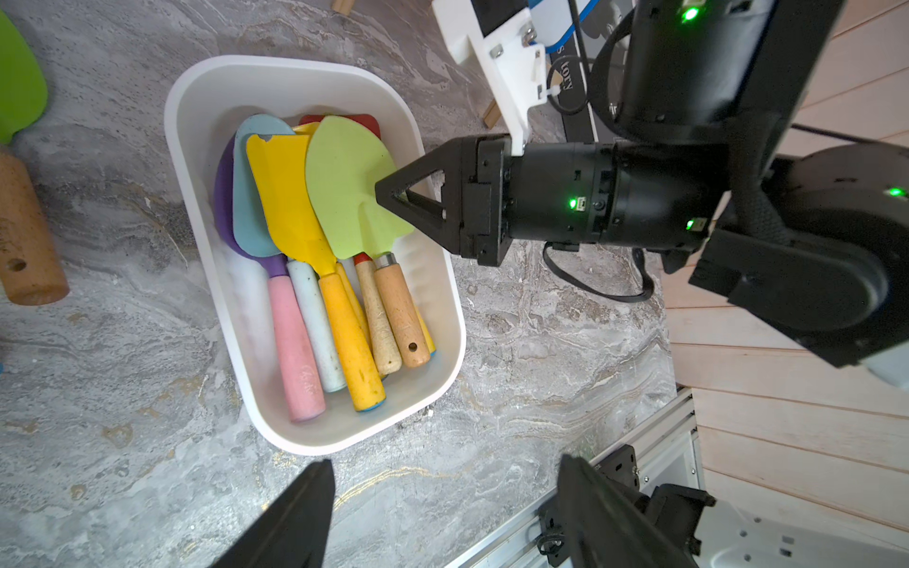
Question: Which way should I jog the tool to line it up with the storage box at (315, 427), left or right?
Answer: Going by the photo, left.

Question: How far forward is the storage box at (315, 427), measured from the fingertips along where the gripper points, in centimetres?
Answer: 9.6 cm or so.

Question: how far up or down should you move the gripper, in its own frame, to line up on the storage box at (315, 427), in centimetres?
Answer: You'd move 9.2 cm down.

